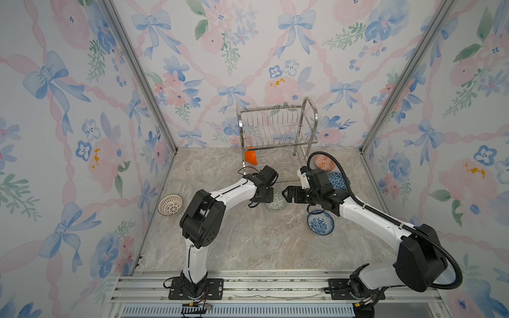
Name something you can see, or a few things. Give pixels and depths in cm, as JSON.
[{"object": "white mesh strainer basket", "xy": [170, 204], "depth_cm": 96.7}, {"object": "aluminium mounting rail frame", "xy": [244, 297], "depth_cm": 74.3}]
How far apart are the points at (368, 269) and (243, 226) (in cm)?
51.1
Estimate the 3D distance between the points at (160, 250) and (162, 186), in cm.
38.1
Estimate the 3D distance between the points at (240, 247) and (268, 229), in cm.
14.9
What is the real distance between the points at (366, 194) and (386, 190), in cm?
12.3
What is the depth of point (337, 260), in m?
0.825
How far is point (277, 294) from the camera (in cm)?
75.0
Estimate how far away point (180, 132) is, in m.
1.169
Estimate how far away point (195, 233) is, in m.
0.510
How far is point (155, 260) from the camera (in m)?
0.828
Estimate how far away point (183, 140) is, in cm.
121.7
